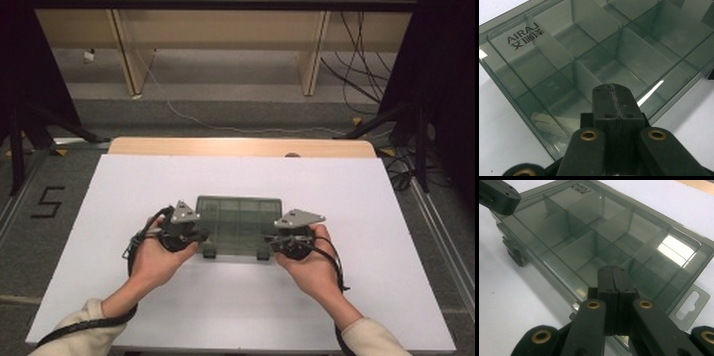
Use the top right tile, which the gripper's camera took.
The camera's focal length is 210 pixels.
I wonder if point (629, 32) is further away from the camera than point (535, 171). (Y/N) Answer: Y
What is the distance between the camera and the printed logo located at (524, 35) (centimetres)? Answer: about 16.3 centimeters
Tell me by how much point (672, 88) is farther from the camera than point (603, 105). In centimetres, please. Answer: about 4.8 centimeters
If I'm looking through this camera, how far away is point (518, 158) (centimetres)? Answer: about 15.6 centimeters
How far is point (622, 122) from where the picture was taken (centimetres)? Answer: about 7.9 centimeters
Give the depth of point (537, 39) relative to the camera. In centimetres, please. Answer: about 16.1 centimeters
